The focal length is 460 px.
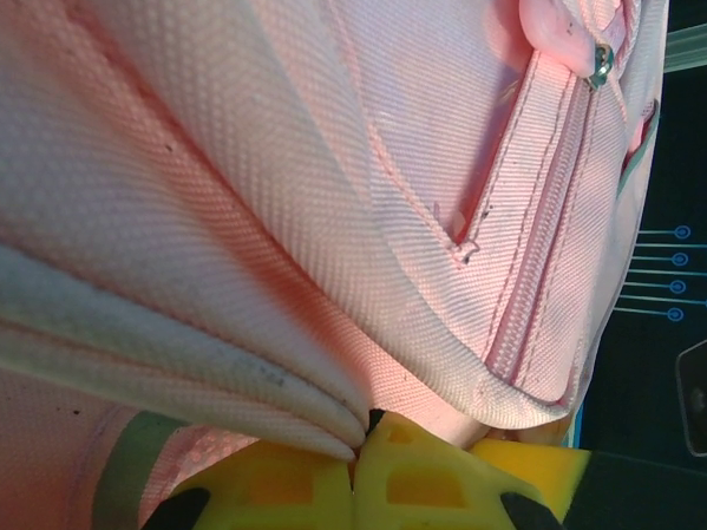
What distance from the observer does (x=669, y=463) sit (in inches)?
22.74

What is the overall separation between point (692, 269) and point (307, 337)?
68.8cm

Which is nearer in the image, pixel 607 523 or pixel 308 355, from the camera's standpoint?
pixel 308 355

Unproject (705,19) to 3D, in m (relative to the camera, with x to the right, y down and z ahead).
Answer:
(0.454, -0.317, 0.599)

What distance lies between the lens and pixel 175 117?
0.198 feet

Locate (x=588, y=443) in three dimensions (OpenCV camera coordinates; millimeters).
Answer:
(329, 250, 638)

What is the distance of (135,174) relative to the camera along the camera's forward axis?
5.8 centimetres

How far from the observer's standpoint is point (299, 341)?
0.073 m

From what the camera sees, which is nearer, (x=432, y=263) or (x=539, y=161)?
(x=432, y=263)

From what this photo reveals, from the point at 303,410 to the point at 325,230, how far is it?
0.028 metres

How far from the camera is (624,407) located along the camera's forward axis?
0.618m

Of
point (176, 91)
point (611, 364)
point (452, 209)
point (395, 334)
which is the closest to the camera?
point (176, 91)

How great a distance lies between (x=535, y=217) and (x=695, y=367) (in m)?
0.116

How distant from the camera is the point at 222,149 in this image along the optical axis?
6.3cm

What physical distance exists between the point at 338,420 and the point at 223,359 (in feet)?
0.073

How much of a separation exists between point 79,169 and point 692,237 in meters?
0.729

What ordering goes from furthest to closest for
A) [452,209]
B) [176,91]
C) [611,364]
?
1. [611,364]
2. [452,209]
3. [176,91]

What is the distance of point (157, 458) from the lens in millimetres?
74

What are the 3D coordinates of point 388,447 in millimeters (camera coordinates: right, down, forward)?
(6, 30, 75)

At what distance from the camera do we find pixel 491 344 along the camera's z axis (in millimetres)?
119

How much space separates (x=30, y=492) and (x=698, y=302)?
28.17 inches

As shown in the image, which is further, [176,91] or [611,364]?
[611,364]

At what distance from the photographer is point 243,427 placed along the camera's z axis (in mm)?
65
